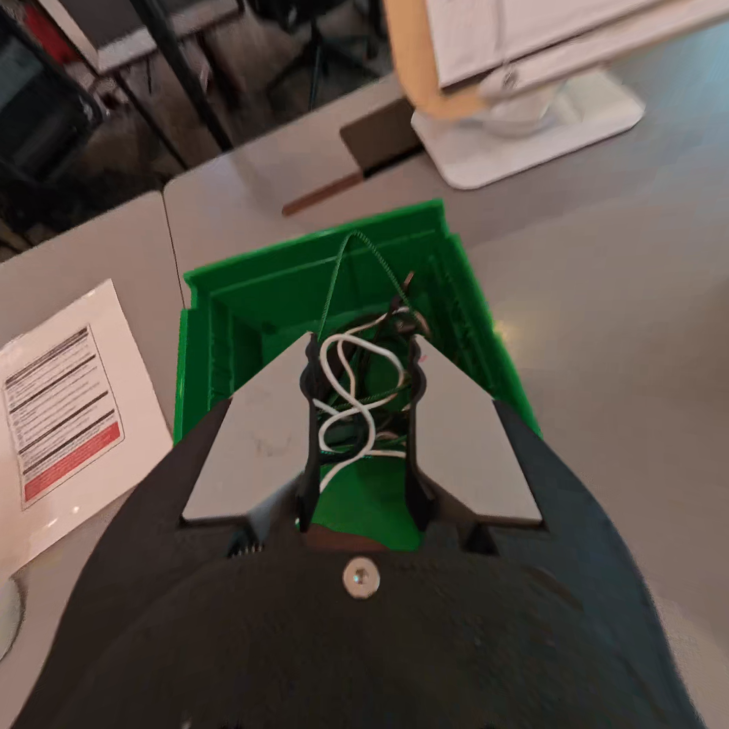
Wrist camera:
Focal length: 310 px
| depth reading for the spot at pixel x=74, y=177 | 1.89 m |
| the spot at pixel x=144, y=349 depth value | 0.36 m |
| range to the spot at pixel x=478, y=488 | 0.07 m |
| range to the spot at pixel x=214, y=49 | 1.76 m |
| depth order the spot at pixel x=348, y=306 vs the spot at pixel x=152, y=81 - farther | the spot at pixel x=152, y=81 |
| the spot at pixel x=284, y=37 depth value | 2.03 m |
